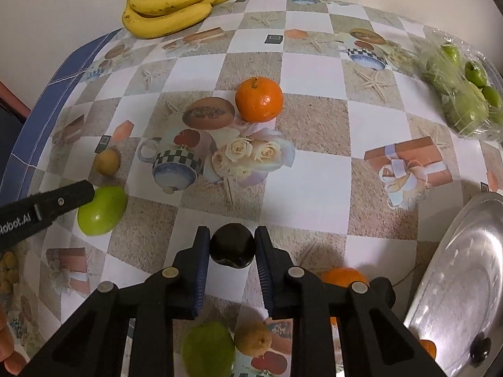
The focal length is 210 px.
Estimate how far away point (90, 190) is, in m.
0.145
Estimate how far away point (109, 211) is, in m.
0.162
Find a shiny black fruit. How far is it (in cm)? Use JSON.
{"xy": [232, 245], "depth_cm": 11.3}
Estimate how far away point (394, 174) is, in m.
0.137
